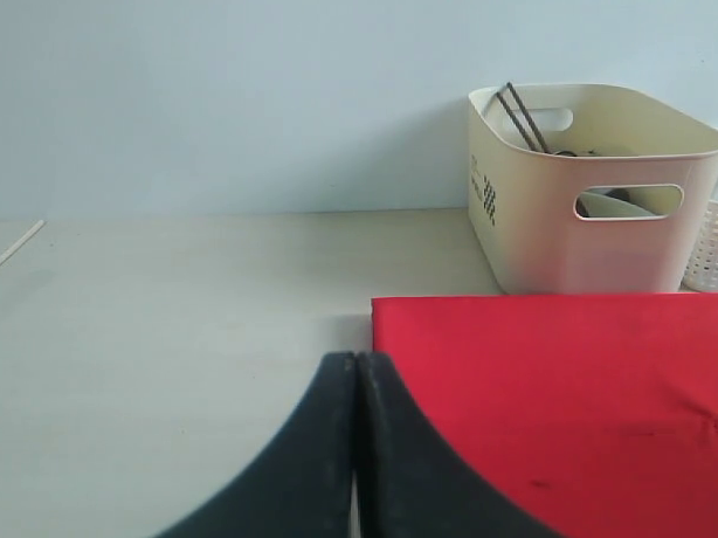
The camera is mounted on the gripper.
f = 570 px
What's the depth of the surface at (x=484, y=137) in this frame?
I'd estimate 523 millimeters.

Depth reading at the surface at (x=526, y=197)?
454 millimeters.

Would you say the surface at (x=448, y=503) sits under 200 millimeters away from the camera? Reply YES or NO.
YES

What's the z-distance of the surface at (x=436, y=454) from the camera?
It's about 80 millimeters away.

How far is the surface at (x=519, y=99) from where the picture was taken?
Around 623 millimeters.

Of the surface at (x=232, y=149) and the surface at (x=450, y=325), which sits deeper in the scene?
The more distant is the surface at (x=232, y=149).

How far would I have to move to get from the surface at (x=519, y=99) to the surface at (x=526, y=197) in a straight line?
It's about 216 millimeters.

